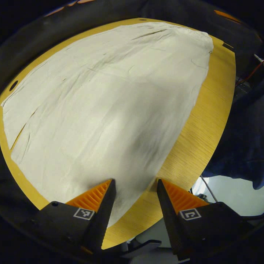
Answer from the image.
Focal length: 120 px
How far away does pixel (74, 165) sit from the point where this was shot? 15.5 centimeters.
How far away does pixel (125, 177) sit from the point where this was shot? 14.5 centimeters.
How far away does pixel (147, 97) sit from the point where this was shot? 16.9 centimeters.
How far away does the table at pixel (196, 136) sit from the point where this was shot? 15.3 centimeters.
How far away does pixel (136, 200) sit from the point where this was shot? 13.7 centimeters.
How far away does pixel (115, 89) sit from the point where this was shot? 17.8 centimeters.
